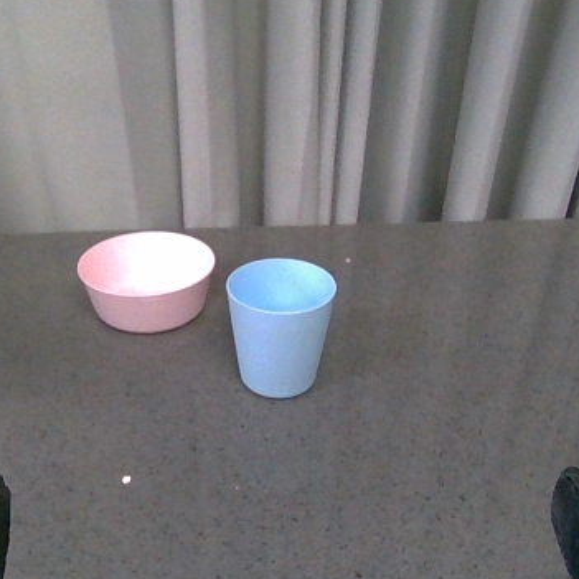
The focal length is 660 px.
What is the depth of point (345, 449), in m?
0.443
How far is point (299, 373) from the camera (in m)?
0.478
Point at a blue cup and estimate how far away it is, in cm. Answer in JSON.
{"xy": [281, 299], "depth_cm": 50.7}
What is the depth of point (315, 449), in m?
0.443
